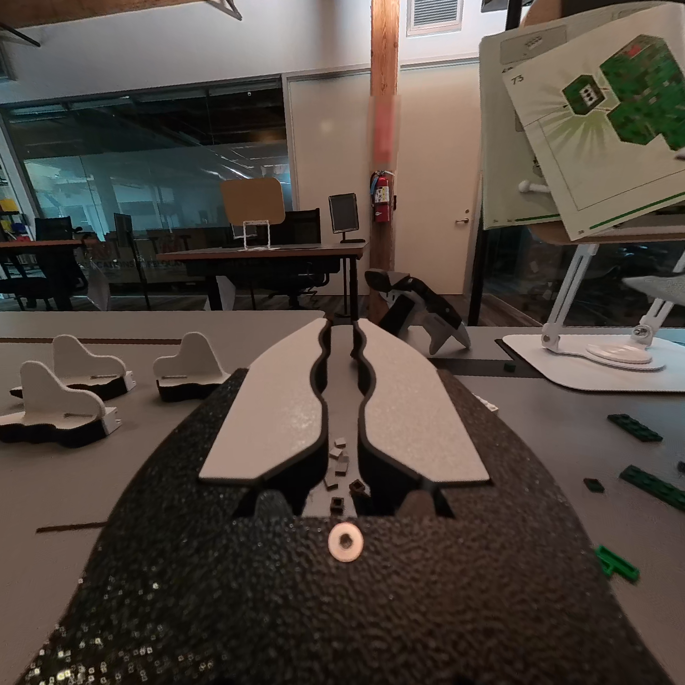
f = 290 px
Prompt: Say the depth of the white stand located at 578,355. [meters]
Response: 0.38 m

Prompt: Say the depth of the spot at 6,158. [meters]
Response: 3.76 m

Prompt: Say the depth of the grey table located at 555,434. [meters]
Response: 0.24 m

Prompt: Say the depth of the spot at 275,151. [meters]
Response: 3.53 m

Prompt: Say the depth of the spot at 91,173. [meters]
Response: 3.84 m

Prompt: Say the depth of the spot at 508,181. [meters]
Response: 0.28 m

Prompt: what is distance of the spot at 147,211 to the camera
[meters]
Response: 3.96 m

